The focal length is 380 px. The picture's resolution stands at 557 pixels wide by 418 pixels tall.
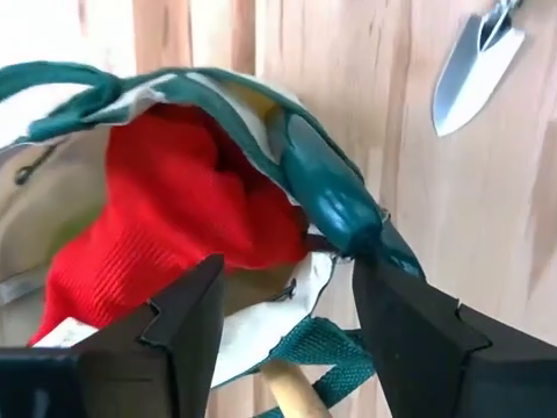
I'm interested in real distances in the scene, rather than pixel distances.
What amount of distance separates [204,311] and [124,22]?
0.825ft

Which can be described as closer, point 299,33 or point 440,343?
point 440,343

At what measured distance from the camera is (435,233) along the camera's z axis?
0.27 metres

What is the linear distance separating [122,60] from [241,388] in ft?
0.91

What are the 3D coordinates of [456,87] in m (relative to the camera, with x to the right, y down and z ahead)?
(0.110, -0.075, 0.240)

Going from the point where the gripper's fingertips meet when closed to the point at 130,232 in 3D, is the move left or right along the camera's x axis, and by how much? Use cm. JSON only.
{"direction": "left", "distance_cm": 5.8}

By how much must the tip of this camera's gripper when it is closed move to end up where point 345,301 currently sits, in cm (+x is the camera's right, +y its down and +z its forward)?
(4.7, 4.9, 17.7)

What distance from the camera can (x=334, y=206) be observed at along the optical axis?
103mm

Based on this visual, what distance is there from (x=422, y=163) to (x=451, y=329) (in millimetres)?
206

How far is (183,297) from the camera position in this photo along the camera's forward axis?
0.07 metres

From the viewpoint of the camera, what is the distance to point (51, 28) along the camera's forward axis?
26.4cm

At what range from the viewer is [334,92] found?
0.25 m

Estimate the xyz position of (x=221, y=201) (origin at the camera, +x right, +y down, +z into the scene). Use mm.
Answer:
(-22, -3, 139)

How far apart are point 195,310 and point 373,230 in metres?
0.05

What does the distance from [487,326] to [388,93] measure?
8.13 inches

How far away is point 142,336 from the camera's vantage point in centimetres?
6.0

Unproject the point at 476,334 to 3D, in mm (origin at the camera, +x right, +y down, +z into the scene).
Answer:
(32, 21, 63)

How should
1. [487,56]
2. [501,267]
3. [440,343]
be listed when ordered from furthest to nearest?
[501,267] > [487,56] > [440,343]

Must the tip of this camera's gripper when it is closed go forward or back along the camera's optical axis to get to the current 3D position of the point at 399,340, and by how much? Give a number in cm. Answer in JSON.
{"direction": "back", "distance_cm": 3.1}

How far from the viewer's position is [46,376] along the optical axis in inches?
1.28

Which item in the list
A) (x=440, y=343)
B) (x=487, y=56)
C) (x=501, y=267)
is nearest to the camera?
(x=440, y=343)

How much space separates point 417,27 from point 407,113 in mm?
51

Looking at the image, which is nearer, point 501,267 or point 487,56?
point 487,56

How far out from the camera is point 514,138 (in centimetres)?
24.4

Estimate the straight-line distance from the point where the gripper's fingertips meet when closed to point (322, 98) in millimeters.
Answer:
173

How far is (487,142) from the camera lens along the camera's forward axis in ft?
0.81

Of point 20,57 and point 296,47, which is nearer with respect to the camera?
point 296,47
